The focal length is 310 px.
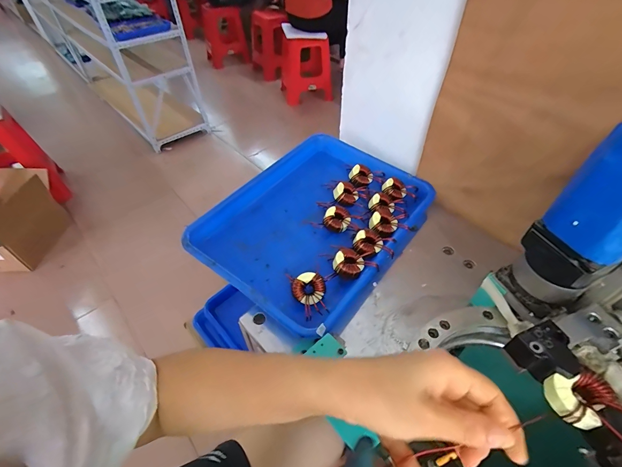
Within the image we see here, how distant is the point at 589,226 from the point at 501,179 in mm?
211

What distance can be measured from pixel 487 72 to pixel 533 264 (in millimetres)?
243

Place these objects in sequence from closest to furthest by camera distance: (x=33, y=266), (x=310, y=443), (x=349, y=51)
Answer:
(x=310, y=443), (x=349, y=51), (x=33, y=266)

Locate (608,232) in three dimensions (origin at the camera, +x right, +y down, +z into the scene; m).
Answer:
(0.225, -0.001, 0.234)

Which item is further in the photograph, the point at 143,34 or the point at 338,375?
the point at 143,34

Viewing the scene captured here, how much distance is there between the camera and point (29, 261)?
5.158ft

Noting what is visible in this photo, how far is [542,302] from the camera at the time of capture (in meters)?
0.309

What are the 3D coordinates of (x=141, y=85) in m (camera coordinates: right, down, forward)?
(-1.133, -0.983, 2.065)

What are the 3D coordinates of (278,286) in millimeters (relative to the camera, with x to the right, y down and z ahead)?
(-44, 70, 412)

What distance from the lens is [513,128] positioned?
39.1 centimetres

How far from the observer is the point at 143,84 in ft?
6.718

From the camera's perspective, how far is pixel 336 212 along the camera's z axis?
1.561ft

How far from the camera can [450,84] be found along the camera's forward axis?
419mm

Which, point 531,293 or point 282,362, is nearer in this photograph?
point 282,362

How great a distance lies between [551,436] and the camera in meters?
0.848

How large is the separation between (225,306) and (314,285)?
1.524 ft

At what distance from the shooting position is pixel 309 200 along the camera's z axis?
1.716 ft

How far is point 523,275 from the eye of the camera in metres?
0.320

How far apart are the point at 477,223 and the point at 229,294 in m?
0.573

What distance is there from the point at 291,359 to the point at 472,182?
1.255ft

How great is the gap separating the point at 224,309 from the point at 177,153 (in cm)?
205.9

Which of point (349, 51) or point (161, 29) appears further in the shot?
point (161, 29)

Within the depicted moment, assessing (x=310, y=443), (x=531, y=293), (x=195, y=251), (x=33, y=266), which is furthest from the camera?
(x=33, y=266)
